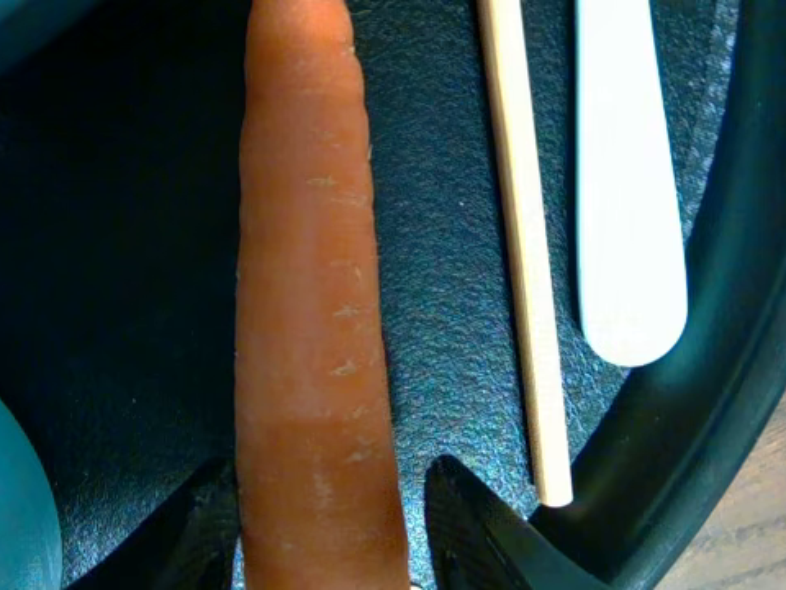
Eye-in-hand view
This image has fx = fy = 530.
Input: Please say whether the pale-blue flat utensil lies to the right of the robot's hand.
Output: yes
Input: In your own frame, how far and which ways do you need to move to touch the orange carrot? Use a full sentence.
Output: To bring the fingertips to the orange carrot, the gripper must move 0.1 in left, 1.5 in up and 0.1 in back.
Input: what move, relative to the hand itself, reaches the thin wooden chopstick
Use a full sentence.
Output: Reaching the thin wooden chopstick means the fingers travel 1.5 in right, 1.4 in up and 1.0 in forward.
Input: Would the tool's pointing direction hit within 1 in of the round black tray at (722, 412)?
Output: no
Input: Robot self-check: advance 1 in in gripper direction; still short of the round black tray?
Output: no
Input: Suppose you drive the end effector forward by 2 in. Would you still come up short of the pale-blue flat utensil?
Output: no
